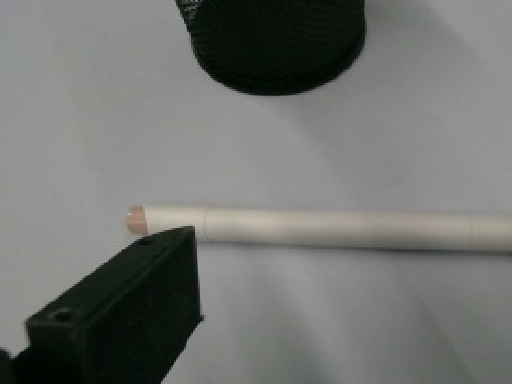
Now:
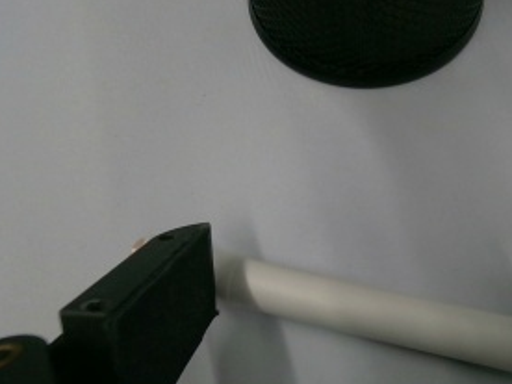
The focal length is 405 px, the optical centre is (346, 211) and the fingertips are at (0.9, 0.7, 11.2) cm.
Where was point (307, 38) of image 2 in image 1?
[238, 62]
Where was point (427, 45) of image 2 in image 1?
[327, 58]
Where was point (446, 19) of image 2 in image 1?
[337, 38]
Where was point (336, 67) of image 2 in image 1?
[263, 82]
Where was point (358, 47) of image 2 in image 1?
[276, 64]
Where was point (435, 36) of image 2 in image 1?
[330, 50]
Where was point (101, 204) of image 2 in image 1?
[91, 200]
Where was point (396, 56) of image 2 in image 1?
[305, 68]
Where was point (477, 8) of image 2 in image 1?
[361, 28]
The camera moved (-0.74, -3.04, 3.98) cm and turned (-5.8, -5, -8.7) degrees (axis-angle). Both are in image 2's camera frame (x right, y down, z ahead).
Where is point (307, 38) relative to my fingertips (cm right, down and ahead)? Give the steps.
Same point in image 1: (238, 62)
Lens distortion: small
Without the rotation = (238, 62) rotated by (5.8, 5, 8.7) degrees = (298, 4)
Disparity in y = 4 - 38 = -34 px
Pixels from centre = 4 - 211 = -207 px
Depth = (focal length * move down - pixels from centre * move ahead) / disparity = (405 * (-3.04) - (-207) * 3.98) / (-34) = (-1231.2 - (-823.86)) / (-34) = -407.34 / (-34) = 12.0 cm
Right of the camera = (x - centre x) * depth / focal length = (307 - 346) * 12.0 / 405 = -1.2 cm
Down from the camera = (y - centre y) * depth / focal length = (38 - 211) * 12.0 / 405 = -5.1 cm
Offset = (right, down, depth) - fingertips = (-1.2, -5.1, 12.0) - (0.9, 0.7, 11.2) = (-2.1, -5.8, 0.8) cm
Is that point where the fingertips would close? no
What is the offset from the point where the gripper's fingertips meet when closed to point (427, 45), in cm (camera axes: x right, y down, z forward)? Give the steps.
Same point in image 1: (327, 58)
Lens distortion: small
Without the rotation = (327, 58) rotated by (5.8, 5, 8.7) degrees = (390, 10)
Disparity in x = 390 - 427 = -37 px
Pixels from centre = 390 - 346 = 44 px
Depth = (focal length * move right - pixels from centre * move ahead) / disparity = (405 * (-0.74) - 44 * 3.98) / (-37) = (-299.7 - 175.12) / (-37) = -474.82 / (-37) = 12.8 cm
Right of the camera = (x - centre x) * depth / focal length = (427 - 346) * 12.8 / 405 = 2.6 cm
Down from the camera = (y - centre y) * depth / focal length = (45 - 211) * 12.8 / 405 = -5.2 cm
Offset = (right, down, depth) - fingertips = (2.6, -5.2, 12.8) - (0.9, 0.7, 11.2) = (1.7, -5.9, 1.6) cm
Is that point where the fingertips would close? no
